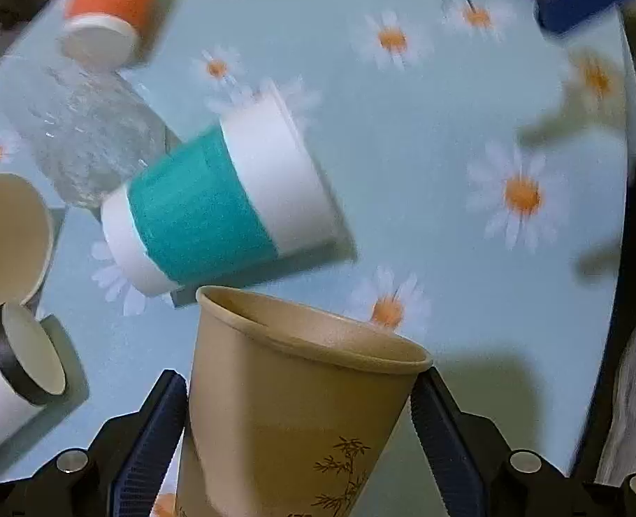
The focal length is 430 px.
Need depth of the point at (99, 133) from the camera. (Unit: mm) 185 millimeters
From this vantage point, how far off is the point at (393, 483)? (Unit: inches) 7.0 inches
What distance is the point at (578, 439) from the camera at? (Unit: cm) 17.8 centimeters
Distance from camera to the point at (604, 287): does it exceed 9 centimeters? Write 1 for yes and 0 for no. 1
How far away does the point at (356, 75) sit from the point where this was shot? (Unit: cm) 25.2 centimeters
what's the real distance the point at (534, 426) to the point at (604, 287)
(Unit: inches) 3.4 inches
